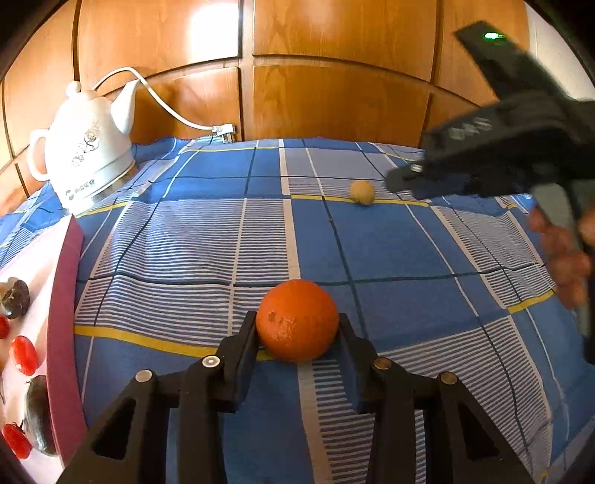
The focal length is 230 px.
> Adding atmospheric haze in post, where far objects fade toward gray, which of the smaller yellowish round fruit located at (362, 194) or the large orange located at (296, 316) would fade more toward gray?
the smaller yellowish round fruit
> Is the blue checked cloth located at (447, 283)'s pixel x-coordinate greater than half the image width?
yes
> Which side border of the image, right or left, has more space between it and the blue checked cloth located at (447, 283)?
left
